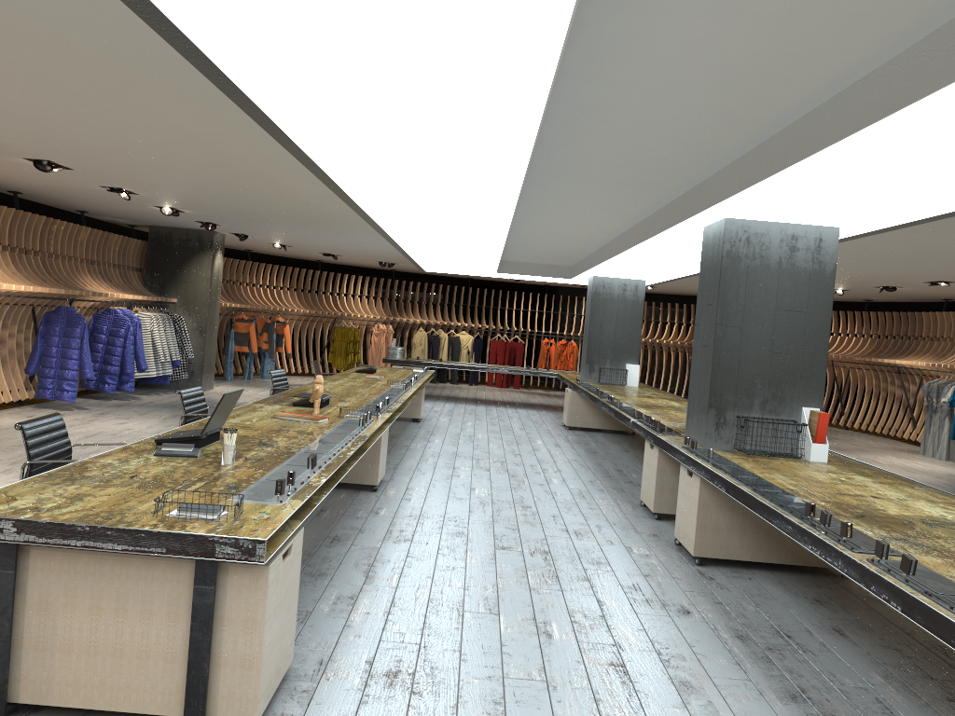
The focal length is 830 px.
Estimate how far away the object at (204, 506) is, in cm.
310.1
